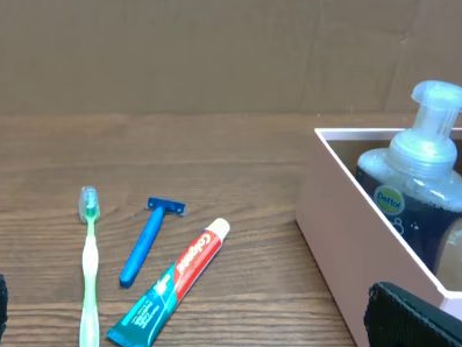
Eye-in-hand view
In this wrist-camera shot, is the box seen at (363, 254) to the right or the left of the toothbrush seen at (89, 211)? -> Right
Would advancing the gripper 5.9 centimetres along its pointing direction carry the fingertips beyond the point level with the box seen at (363, 254)? -> No
If the robot picked up the box seen at (363, 254) and set it down at the toothbrush seen at (89, 211), would the object move farther from the camera or closer to the camera? -> Farther
